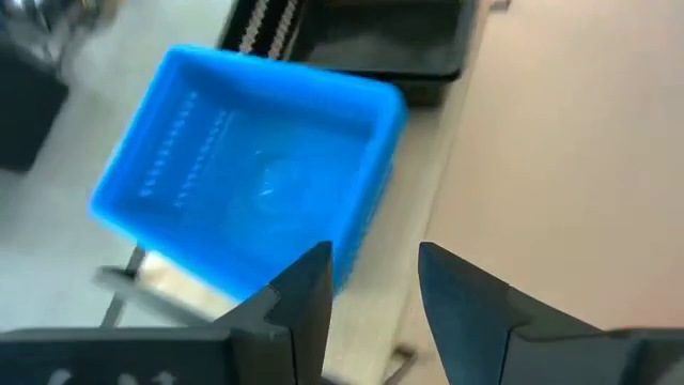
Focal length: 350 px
The spot at 452,313 and the spot at 587,65 differ in depth, and the closer of them is the spot at 452,313.
The segment joining the spot at 493,319 and the spot at 622,163 has a length of 360mm.
The estimated distance from the spot at 496,60 to the spot at 513,101 is 58mm.
